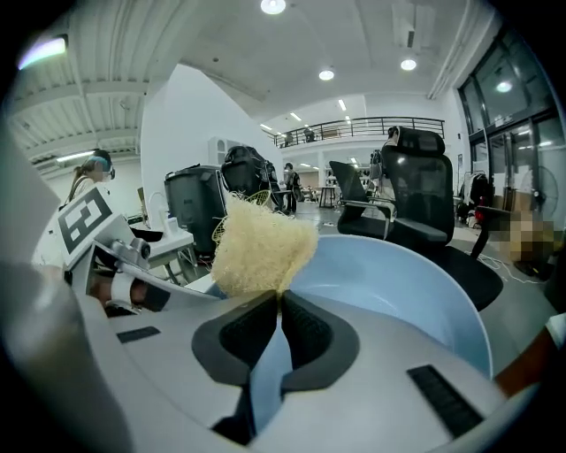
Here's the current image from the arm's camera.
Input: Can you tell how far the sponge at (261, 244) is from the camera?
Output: 4.2 inches
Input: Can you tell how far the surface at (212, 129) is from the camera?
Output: 88.9 inches
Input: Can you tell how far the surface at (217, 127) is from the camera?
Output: 92.3 inches
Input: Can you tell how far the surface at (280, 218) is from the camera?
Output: 4.3 inches
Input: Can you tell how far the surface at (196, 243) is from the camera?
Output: 50.9 inches
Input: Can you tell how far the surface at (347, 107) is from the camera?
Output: 153.0 inches
